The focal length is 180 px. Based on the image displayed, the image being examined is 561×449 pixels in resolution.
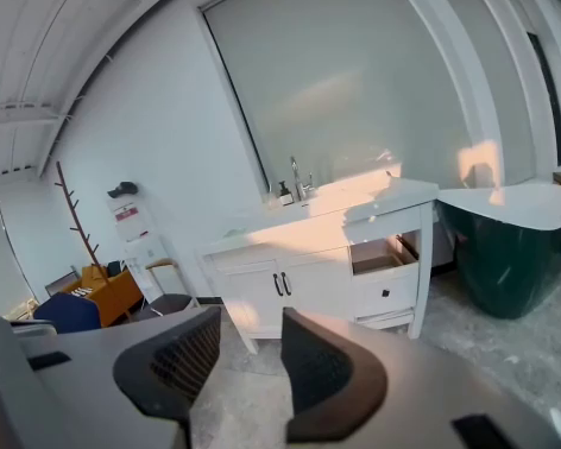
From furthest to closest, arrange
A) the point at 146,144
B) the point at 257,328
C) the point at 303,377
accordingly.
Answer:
the point at 146,144, the point at 257,328, the point at 303,377

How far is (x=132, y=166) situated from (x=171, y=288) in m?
1.144

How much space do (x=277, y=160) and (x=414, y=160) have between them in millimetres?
938

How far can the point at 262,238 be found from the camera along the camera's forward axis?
0.689m

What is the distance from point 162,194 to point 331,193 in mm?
1302

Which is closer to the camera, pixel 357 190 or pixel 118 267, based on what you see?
pixel 357 190

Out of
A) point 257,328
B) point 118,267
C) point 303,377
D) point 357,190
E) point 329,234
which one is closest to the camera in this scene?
point 303,377

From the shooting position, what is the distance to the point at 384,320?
0.779m

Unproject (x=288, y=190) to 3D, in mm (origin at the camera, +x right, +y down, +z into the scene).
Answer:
(47, -199, 1046)

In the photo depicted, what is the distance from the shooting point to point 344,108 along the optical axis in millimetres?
1022

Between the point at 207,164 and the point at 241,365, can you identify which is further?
the point at 207,164

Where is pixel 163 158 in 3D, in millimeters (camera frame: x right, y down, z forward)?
(-909, -526, 1176)

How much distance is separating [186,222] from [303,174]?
0.992 metres

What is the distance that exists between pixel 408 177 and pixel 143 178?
6.823 feet

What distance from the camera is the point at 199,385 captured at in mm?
64

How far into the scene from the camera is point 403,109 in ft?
3.148

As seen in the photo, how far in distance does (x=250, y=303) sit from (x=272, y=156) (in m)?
0.938

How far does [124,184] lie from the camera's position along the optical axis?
1168 mm

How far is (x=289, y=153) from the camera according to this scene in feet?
3.831

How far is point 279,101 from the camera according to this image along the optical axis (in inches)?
41.68

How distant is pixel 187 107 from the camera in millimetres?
1018

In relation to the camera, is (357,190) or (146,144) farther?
(146,144)

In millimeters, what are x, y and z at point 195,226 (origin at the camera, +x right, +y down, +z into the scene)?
(-674, 16, 1324)
